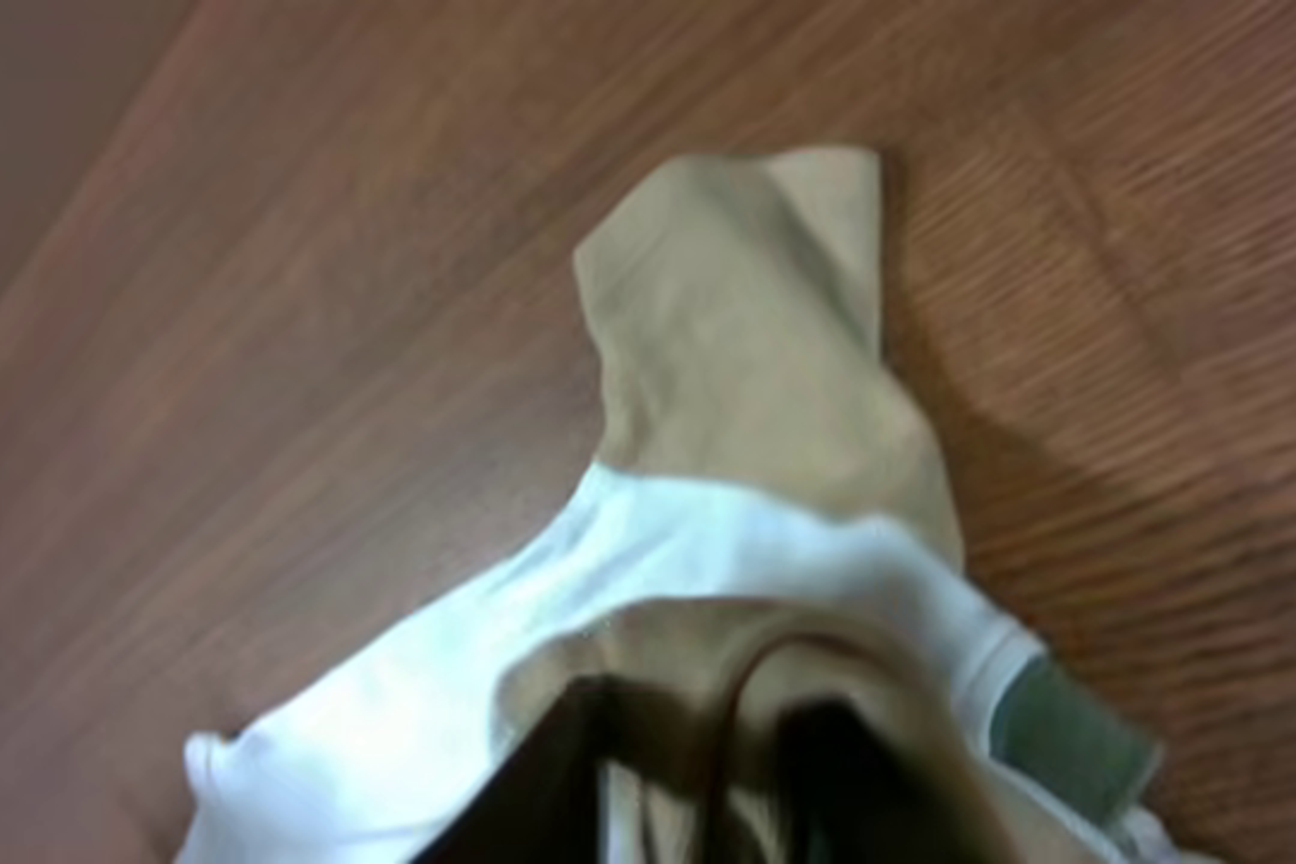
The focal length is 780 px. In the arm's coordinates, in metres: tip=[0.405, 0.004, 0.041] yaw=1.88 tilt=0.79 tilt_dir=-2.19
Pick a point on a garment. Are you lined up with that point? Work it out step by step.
Garment: pixel (764, 488)
Spot straight below the gripper: (867, 670)
Offset right in the image: about -0.017 m
Offset up in the image: about 0.033 m
Image right, in the arm's axes = (cos(yaw), sin(yaw)) = (cos(1.88), sin(1.88)) = (-0.304, 0.953)
Image up, in the arm's axes = (-sin(yaw), cos(yaw)) = (-0.953, -0.304)
Move = offset right * image right + offset up * image up = -0.017 * (-0.304, 0.953) + 0.033 * (-0.953, -0.304) = (-0.026, -0.026) m
Goal = tip + move = (0.405, 0.004) + (-0.026, -0.026) = (0.379, -0.022) m
Distance to move = sqrt((-0.026)^2 + (-0.026)^2) = 0.037 m
Lined up (within 0.02 m)? 0.037 >= 0.02, so no
